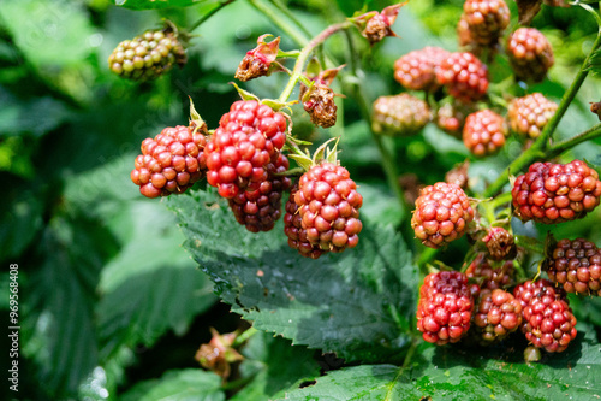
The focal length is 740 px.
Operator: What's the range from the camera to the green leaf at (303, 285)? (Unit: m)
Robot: 0.198 metres, roughly.
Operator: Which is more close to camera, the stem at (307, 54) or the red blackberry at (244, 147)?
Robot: Pretty sure it's the red blackberry.
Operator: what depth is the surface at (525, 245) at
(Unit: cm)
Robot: Roughly 18.3 centimetres from the viewpoint.
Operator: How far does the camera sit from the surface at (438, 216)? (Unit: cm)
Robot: Estimated at 16.3 centimetres.
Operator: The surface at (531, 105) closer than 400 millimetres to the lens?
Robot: yes
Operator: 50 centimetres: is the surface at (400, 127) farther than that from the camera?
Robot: no
